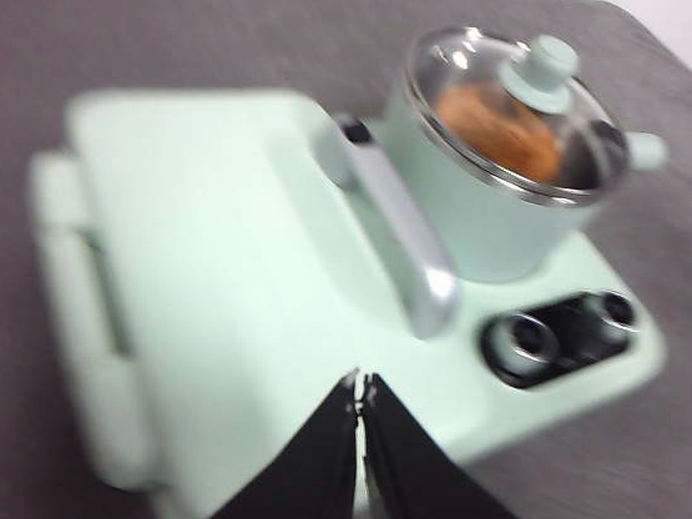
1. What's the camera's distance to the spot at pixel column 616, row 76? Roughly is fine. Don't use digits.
seventy-eight centimetres
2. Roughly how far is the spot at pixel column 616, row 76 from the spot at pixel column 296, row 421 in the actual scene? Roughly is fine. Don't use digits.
seventy-four centimetres
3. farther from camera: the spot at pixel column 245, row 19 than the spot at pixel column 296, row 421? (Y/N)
Y
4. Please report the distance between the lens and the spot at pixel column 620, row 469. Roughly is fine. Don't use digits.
thirty-nine centimetres
